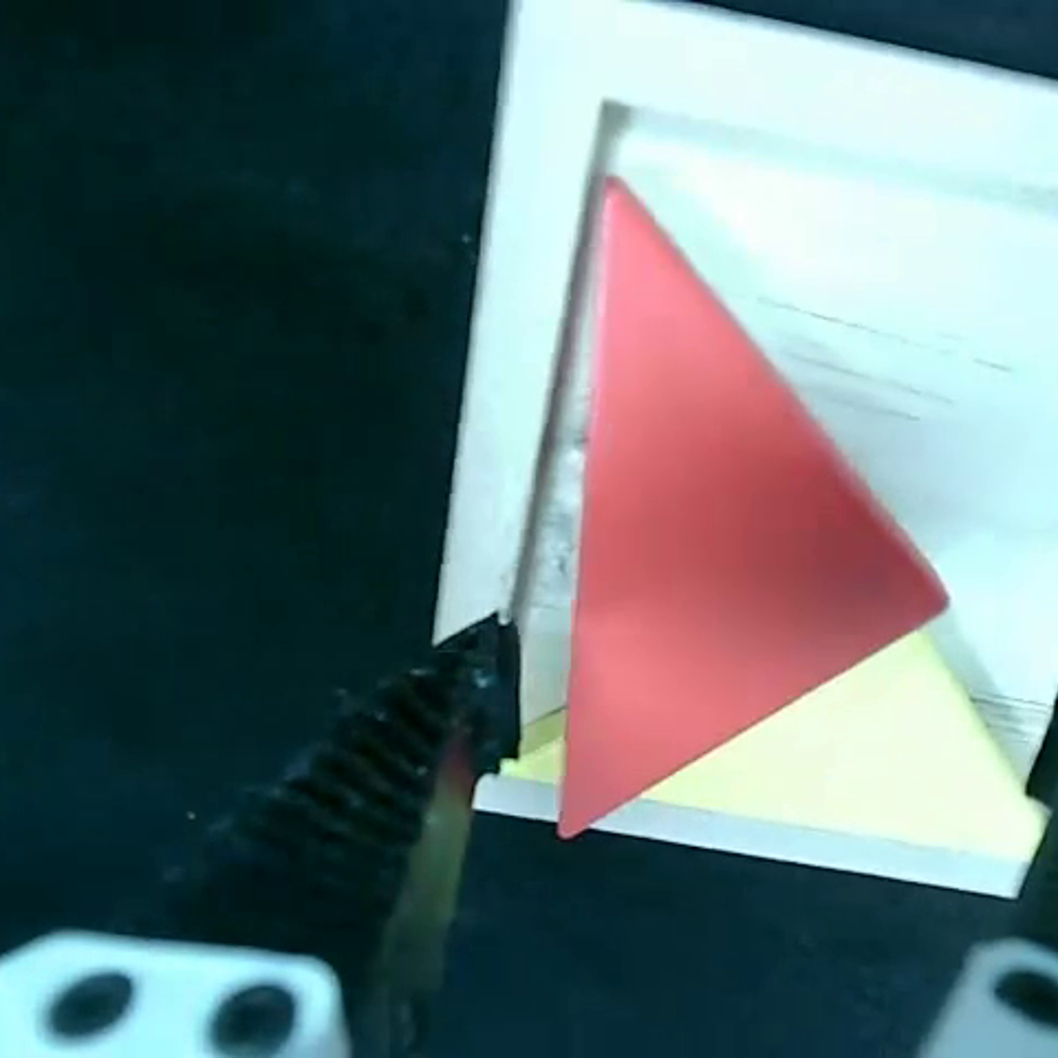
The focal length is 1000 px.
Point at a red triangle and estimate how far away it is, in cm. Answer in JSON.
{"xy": [717, 554], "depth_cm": 14.6}
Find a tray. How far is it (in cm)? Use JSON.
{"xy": [543, 265], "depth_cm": 13.2}
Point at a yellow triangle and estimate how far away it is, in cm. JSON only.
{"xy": [849, 761], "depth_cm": 17.7}
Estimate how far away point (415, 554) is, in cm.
15.8
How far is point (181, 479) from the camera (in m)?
0.15
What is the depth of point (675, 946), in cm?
20.9
